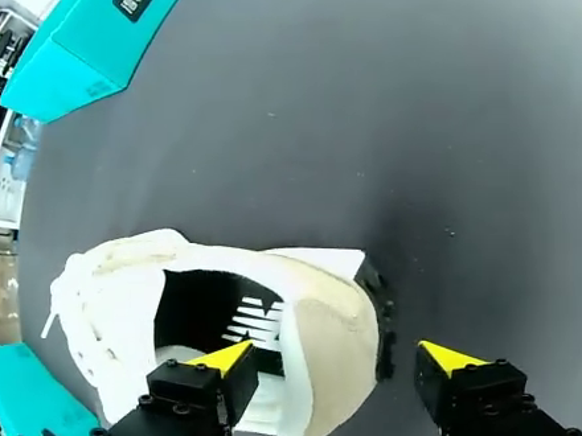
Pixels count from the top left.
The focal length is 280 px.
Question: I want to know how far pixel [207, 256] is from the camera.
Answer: 12 cm.

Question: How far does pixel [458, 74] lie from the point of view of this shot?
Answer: 18 cm.

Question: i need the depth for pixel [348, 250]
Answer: 18 cm.

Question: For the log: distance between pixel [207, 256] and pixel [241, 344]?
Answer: 4 cm.

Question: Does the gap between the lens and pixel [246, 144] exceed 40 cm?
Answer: No.

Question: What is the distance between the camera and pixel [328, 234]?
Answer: 19 cm.

